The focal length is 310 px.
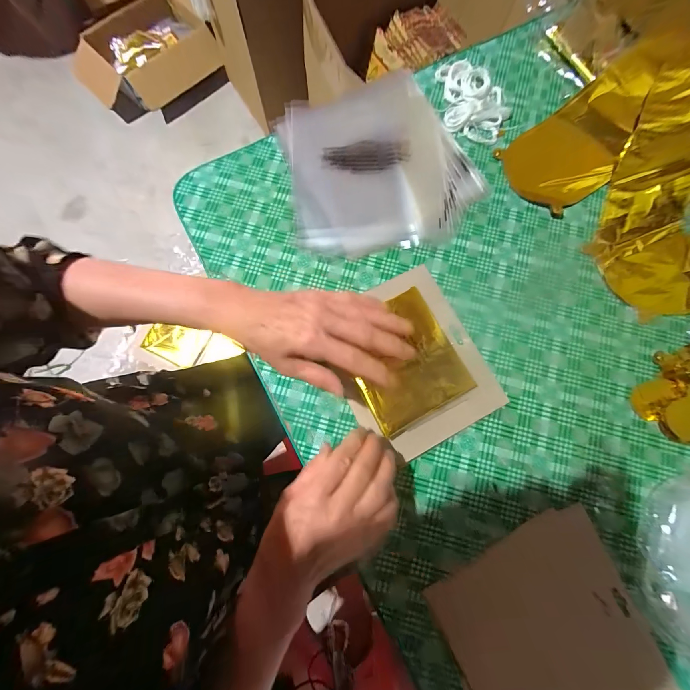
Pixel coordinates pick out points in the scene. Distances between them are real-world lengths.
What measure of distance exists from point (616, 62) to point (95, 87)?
5.459 ft

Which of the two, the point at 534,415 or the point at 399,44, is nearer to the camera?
the point at 534,415

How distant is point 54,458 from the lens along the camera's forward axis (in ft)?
0.609

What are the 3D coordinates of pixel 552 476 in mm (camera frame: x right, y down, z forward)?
(228, 144, 343)

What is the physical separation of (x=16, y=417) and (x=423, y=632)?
383mm

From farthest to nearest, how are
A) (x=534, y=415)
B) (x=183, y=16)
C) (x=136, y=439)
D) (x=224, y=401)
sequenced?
(x=183, y=16)
(x=224, y=401)
(x=534, y=415)
(x=136, y=439)

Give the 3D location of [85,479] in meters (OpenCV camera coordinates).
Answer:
(-0.161, 0.083, 0.193)

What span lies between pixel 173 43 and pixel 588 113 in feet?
5.097

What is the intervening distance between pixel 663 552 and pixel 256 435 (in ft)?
1.537

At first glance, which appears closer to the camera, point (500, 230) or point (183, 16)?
point (500, 230)

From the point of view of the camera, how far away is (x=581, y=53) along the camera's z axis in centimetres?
44.1

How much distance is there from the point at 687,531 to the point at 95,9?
2.386 metres

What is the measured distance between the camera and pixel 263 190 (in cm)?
41.1

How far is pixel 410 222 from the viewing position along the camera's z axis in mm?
396

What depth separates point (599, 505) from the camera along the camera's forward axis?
33.7 centimetres

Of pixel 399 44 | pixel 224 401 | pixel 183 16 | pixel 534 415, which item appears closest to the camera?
pixel 534 415

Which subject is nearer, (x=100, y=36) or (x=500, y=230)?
(x=500, y=230)

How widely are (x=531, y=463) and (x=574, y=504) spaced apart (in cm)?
6.0

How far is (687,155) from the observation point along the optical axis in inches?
15.98

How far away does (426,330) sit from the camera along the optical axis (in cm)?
36.8

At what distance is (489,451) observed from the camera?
13.72 inches

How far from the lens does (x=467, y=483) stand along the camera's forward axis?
34.1cm

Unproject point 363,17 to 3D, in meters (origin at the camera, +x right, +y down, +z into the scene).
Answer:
(0.054, -0.938, 0.896)
